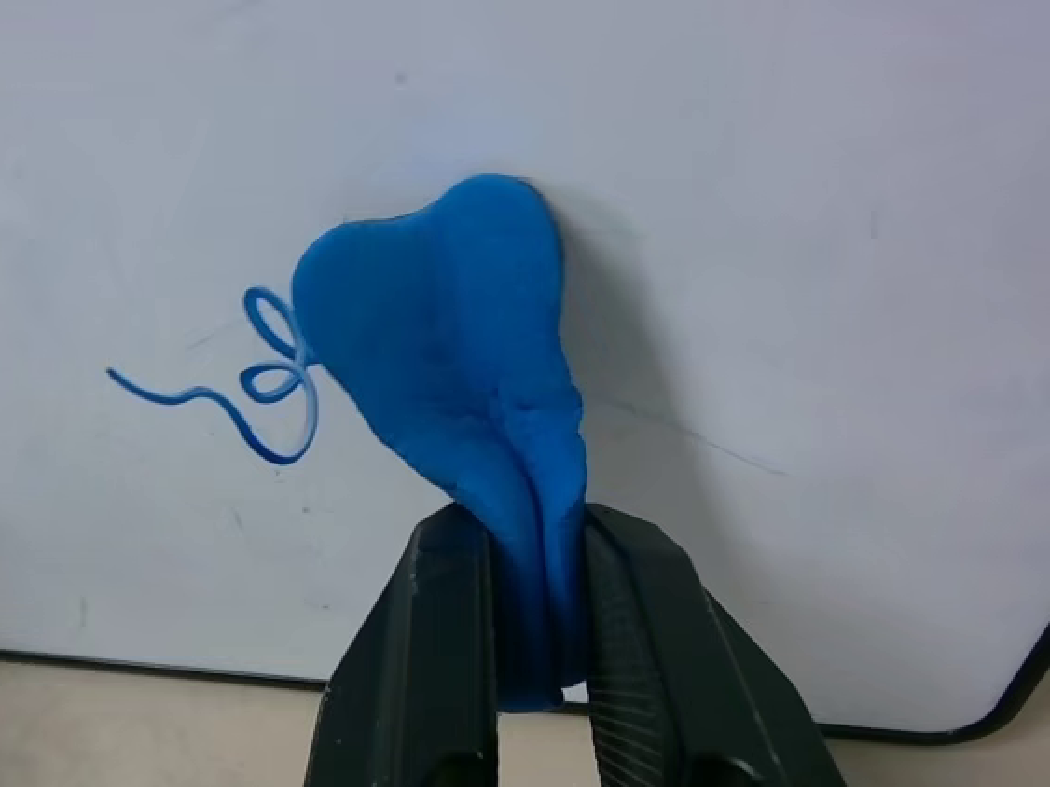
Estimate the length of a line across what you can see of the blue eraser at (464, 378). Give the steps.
Actual span ≈ 6.1 cm
Opposite edges: (406, 215), (573, 682)
Span in pixels = sqrt((573 - 406)^2 + (682 - 215)^2) = 496 px
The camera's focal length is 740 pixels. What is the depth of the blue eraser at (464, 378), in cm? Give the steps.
Depth = focal length * actual span / span in pixels = 740 * 6.1 / 496 = 9.1 cm
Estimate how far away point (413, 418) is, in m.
0.093
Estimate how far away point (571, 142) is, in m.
0.096
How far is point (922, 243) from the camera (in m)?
0.095
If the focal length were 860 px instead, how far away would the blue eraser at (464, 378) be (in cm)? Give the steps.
Depth = focal length * actual span / span in pixels = 860 * 6.1 / 496 = 10.6 cm
